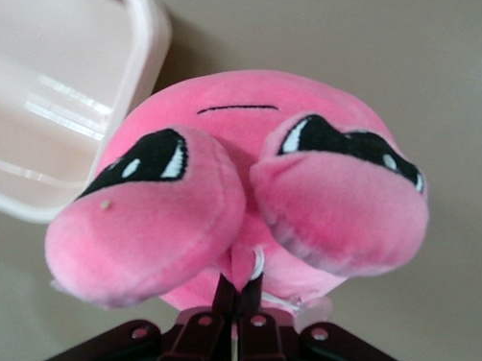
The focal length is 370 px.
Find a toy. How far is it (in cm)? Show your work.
Location: (213, 180)
Edges: (89, 185), (425, 197)
Apparent size = √((425 − 89)² + (197 − 185)²) = 336 px
Actual size ≈ 12.1 cm
Depth = focal length × actual size / apparent size = 370 × 12.1 / 336 = 13.3 cm
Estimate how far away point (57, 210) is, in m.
0.35
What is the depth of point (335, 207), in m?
0.13
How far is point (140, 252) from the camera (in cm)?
11.0
